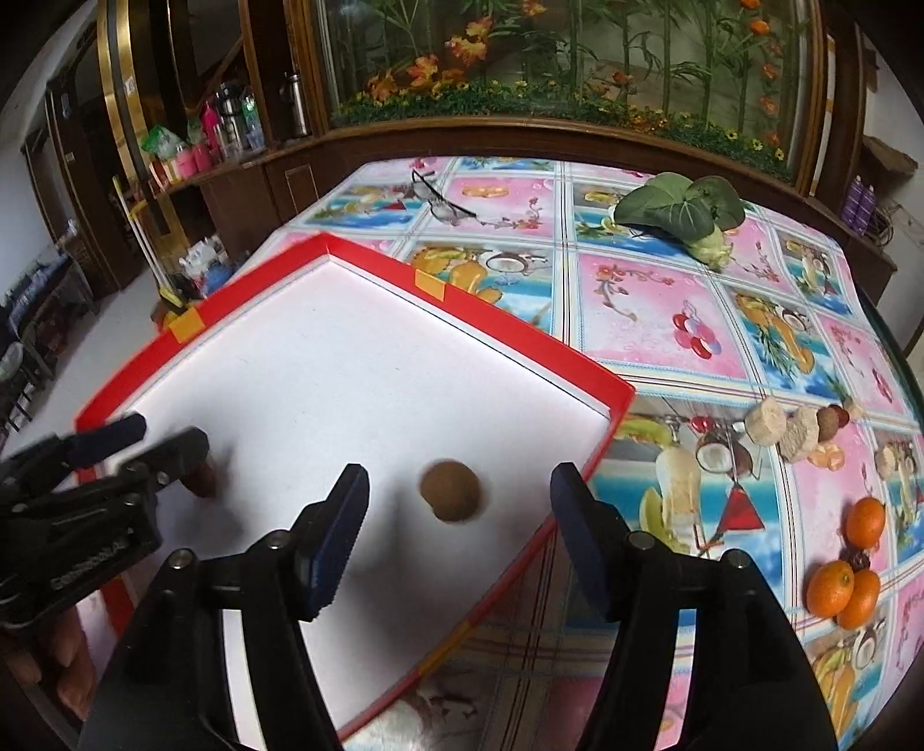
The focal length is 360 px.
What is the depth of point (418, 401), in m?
0.172
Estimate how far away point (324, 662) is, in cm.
9.5
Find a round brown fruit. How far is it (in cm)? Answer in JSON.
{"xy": [449, 490], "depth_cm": 14.3}
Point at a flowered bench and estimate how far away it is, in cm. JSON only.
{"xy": [646, 305], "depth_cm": 22.1}
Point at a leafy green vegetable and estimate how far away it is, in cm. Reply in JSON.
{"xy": [682, 213], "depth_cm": 24.8}
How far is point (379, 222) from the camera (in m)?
0.324
